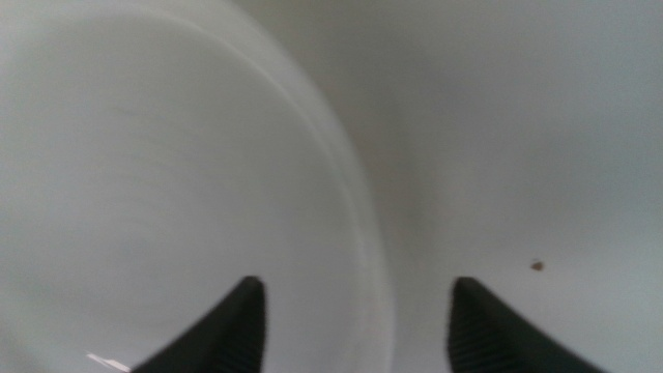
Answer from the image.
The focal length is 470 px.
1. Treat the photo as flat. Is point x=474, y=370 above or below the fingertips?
below
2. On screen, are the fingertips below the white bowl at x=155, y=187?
yes
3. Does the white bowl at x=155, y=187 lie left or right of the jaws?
left
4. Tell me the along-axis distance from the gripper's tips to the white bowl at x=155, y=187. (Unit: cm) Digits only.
6.7
